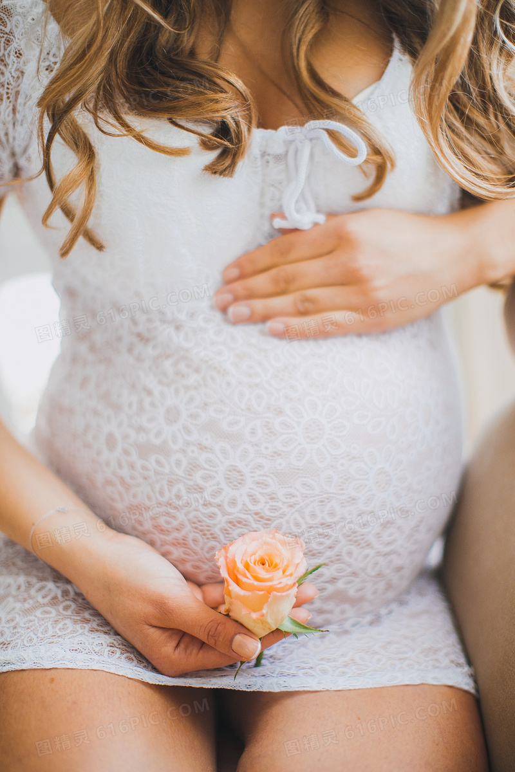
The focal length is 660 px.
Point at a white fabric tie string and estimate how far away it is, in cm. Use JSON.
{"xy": [301, 167], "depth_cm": 48.9}
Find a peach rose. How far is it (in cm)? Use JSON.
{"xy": [261, 578], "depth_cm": 37.5}
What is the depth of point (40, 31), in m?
0.482
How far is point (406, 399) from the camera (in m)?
0.509
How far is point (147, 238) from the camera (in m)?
0.506
